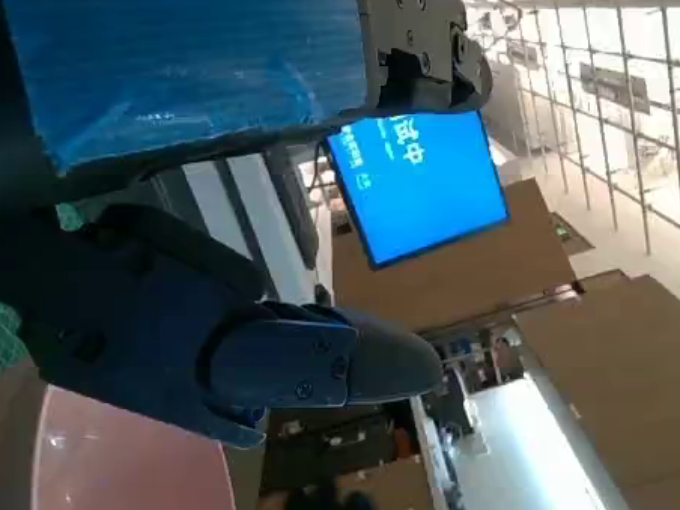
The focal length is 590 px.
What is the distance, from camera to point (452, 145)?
1296 millimetres

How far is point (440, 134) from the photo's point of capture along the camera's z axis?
1286 millimetres

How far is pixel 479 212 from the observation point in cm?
135.2

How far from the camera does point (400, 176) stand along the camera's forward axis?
1305 mm

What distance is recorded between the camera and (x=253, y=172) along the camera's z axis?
1121 mm

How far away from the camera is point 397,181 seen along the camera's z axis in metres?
1.308
